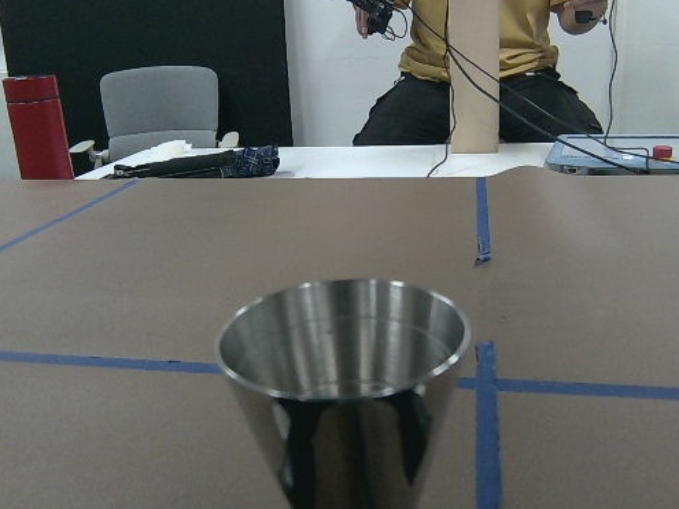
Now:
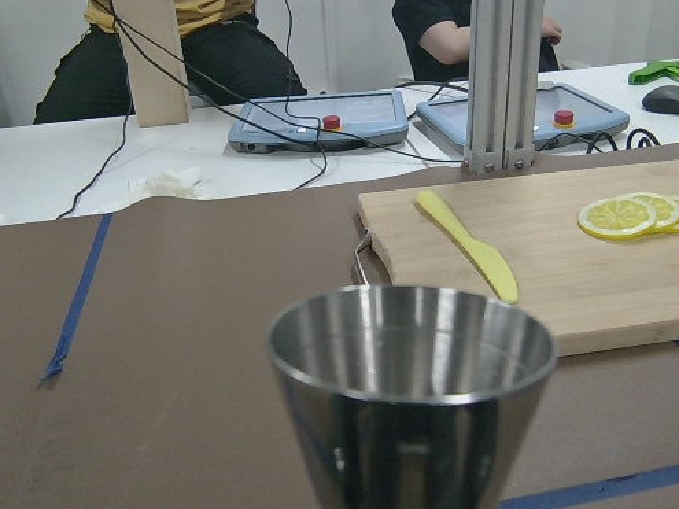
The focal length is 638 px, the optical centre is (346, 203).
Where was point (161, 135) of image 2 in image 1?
[474, 158]
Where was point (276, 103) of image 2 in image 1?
[590, 139]
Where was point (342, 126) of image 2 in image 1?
[674, 156]
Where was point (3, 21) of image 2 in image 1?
[315, 78]
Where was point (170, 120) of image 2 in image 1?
[481, 148]
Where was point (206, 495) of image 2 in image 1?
out of view
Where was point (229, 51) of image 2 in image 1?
[532, 99]
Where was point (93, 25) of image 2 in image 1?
[407, 73]
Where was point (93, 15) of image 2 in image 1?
[408, 64]
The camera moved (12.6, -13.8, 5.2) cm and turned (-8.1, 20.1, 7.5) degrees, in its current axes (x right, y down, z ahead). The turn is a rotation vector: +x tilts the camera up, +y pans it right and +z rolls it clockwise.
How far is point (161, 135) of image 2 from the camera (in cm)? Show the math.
Same point in image 1: (474, 158)
Lens distortion: small
With the camera's turn undone = (474, 158) rotated by (8.1, -20.1, -7.5) degrees = (235, 64)
Parallax in x = 235 - 161 = 74 px
Pixels from centre = 235 - 346 = -111 px
Depth = (focal length · move right - pixels from centre · move ahead) / parallax = (638 · 12.6 - (-111) · 5.2) / 74 = (8038.8 - (-577.2)) / 74 = 8616 / 74 = 116.4 cm
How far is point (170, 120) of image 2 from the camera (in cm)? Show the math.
Same point in image 1: (481, 148)
Lens distortion: small
With the camera's turn undone = (481, 148) rotated by (8.1, -20.1, -7.5) degrees = (241, 53)
Parallax in x = 241 - 170 = 71 px
Pixels from centre = 241 - 346 = -105 px
Depth = (focal length · move right - pixels from centre · move ahead) / parallax = (638 · 12.6 - (-105) · 5.2) / 71 = (8038.8 - (-546)) / 71 = 8584.8 / 71 = 120.9 cm
